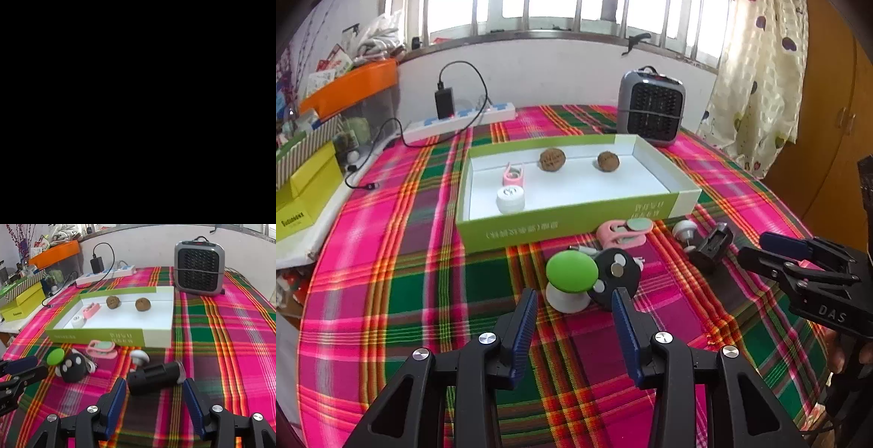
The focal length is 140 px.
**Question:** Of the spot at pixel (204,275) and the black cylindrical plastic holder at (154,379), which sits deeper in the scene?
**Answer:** The spot at pixel (204,275).

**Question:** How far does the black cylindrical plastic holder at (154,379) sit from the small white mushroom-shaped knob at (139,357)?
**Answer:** 3.7 cm.

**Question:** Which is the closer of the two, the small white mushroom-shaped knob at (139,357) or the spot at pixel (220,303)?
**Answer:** The small white mushroom-shaped knob at (139,357).

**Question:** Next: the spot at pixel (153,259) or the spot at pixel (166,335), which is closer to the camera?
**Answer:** The spot at pixel (166,335).

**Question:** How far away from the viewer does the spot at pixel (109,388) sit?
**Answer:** 16.8 cm.

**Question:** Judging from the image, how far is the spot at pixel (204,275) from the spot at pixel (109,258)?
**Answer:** 53.7 cm.

